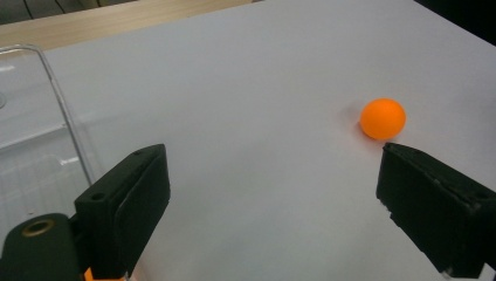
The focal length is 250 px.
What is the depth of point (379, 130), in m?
0.237
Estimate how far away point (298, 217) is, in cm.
20.2
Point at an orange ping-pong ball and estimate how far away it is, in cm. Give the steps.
Location: (383, 117)
Opposite edges: (382, 98), (382, 138)
Size in the image = 138 - 98 = 40 px
True size ≈ 3.7 cm
Distance from the camera = focal length * true size / size in the image = 250 * 3.7 / 40 = 23.1 cm
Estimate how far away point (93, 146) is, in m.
0.211
